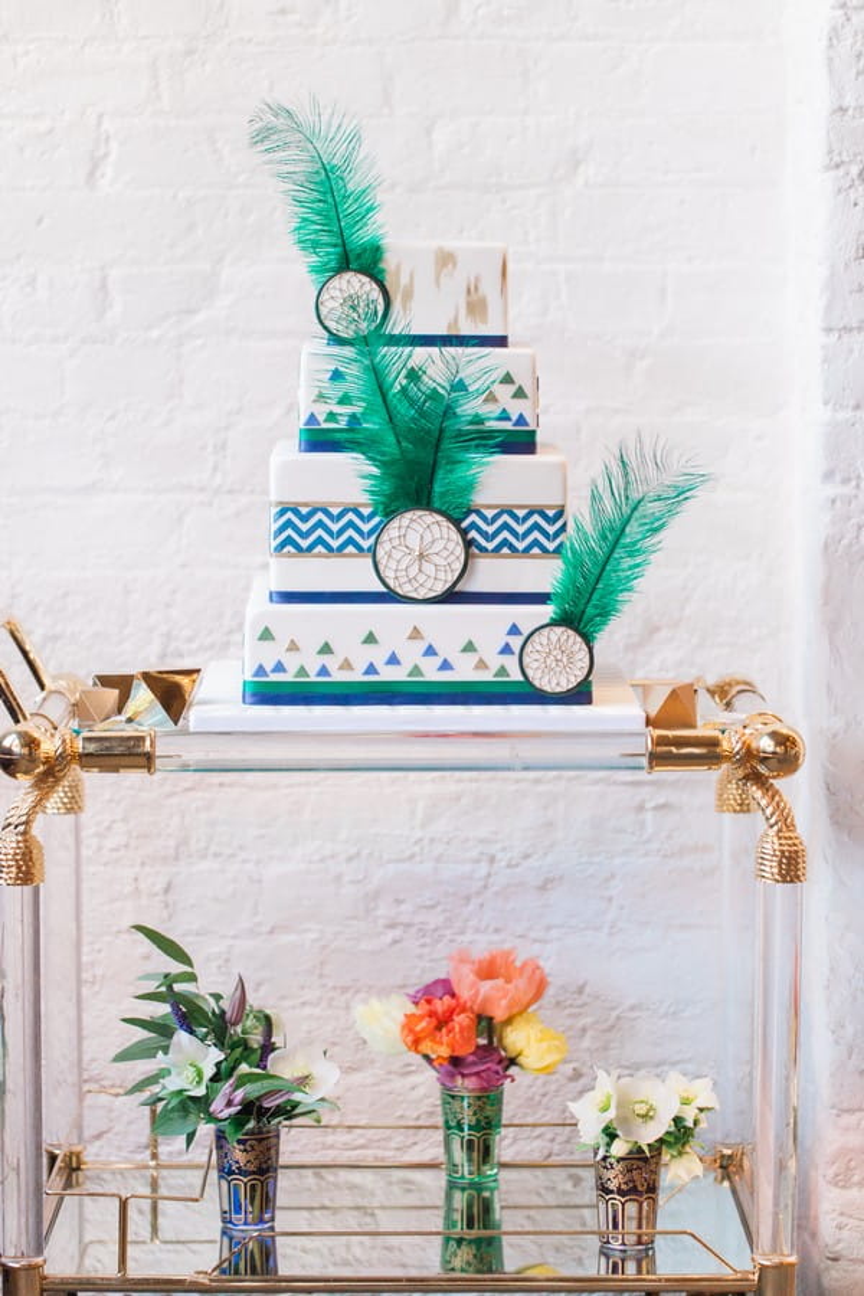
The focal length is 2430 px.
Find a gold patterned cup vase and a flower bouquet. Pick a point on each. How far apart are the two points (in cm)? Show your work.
Gold patterned cup vase: at (248, 1178), depth ≈ 222.6 cm
Flower bouquet: at (223, 1077), depth ≈ 221.8 cm
Offset across the image ≈ 9.6 cm
Depth offset = 222.6 - 221.8 = 0.8 cm
Distance = √(offset across the image² + depth offset²) = √(9.6² + 0.8²) = 9.6 cm
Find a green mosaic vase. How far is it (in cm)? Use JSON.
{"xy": [471, 1134], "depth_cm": 231.0}
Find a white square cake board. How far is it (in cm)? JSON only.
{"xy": [409, 717], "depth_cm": 208.2}
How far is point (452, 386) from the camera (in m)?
2.090
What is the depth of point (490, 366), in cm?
209.3
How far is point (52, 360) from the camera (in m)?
2.475
